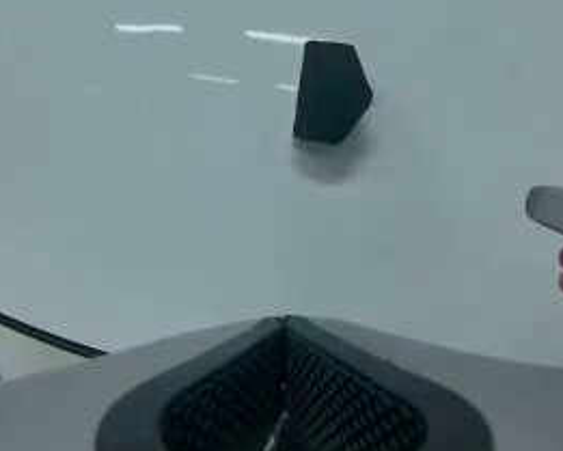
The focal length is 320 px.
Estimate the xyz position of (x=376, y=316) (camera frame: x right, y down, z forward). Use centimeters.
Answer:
(11.9, 11.7, 40.7)

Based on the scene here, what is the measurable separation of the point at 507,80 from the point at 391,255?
285mm

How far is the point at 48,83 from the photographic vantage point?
1.136 ft

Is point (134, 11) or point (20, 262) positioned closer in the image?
point (134, 11)

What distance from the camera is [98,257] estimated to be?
1.275 ft

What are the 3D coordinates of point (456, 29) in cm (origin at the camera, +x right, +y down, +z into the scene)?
(23.0, -24.8, 34.2)

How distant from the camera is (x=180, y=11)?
334 mm

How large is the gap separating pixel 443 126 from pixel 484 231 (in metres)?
0.151

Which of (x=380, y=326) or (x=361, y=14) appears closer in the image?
(x=361, y=14)

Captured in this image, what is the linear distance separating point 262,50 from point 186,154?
6.00 inches

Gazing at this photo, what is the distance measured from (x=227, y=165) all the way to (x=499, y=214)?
35.8 cm

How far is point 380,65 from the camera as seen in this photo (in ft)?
1.148

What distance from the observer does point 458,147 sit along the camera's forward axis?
1.213ft

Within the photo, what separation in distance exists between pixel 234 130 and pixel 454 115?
0.274 metres

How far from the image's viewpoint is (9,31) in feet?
1.080

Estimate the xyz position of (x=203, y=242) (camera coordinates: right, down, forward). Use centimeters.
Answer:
(-9.2, 2.2, 38.6)

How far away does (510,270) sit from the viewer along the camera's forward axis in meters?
0.404

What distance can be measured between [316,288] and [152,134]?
26.9 cm

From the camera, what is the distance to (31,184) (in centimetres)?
37.0

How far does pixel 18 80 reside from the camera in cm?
34.4

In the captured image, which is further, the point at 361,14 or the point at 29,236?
the point at 29,236
